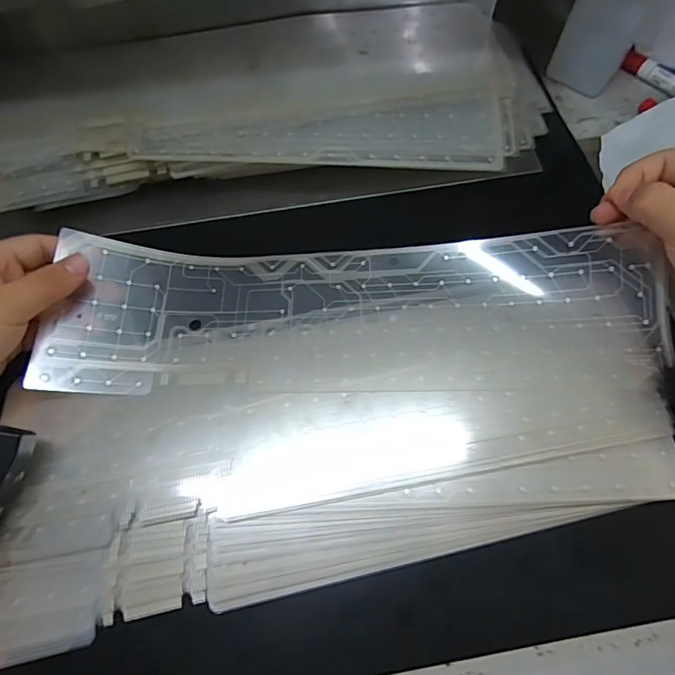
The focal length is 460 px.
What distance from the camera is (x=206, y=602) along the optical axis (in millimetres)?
263

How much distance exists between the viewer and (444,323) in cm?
31.9

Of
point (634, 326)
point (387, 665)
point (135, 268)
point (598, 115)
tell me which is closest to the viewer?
point (387, 665)

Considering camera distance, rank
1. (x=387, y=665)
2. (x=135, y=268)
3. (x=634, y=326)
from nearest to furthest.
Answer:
(x=387, y=665)
(x=634, y=326)
(x=135, y=268)

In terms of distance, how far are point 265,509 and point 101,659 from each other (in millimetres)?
117

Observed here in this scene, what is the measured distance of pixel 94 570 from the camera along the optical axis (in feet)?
0.879

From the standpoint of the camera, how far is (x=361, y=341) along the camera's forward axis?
12.43 inches

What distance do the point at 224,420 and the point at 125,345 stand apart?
0.092m

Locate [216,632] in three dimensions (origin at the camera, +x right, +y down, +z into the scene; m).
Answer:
(-0.066, 0.162, 0.256)

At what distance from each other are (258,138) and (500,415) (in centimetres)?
26.6

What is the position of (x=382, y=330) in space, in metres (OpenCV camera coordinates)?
(0.031, -0.005, 0.319)

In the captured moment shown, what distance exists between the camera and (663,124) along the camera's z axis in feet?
1.258

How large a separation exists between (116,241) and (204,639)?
268mm

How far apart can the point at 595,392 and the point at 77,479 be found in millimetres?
326

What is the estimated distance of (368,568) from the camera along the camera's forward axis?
26.5 cm

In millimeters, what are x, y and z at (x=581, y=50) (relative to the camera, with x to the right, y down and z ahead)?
(213, -250, 402)

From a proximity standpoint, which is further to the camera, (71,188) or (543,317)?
(71,188)

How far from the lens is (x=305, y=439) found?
28.8cm

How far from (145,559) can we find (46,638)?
6.4 cm

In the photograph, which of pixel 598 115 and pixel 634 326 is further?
pixel 598 115

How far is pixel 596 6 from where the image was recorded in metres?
0.376

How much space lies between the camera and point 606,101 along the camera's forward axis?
16.69 inches
